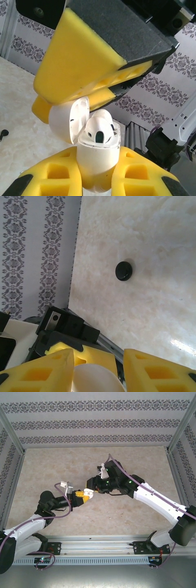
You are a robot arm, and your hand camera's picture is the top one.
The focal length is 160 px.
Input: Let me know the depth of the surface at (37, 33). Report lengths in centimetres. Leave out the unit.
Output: 76
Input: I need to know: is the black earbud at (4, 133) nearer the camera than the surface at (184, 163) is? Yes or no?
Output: yes
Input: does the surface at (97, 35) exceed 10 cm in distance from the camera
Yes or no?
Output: no
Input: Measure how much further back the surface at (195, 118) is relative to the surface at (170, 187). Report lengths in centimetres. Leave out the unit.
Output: 33
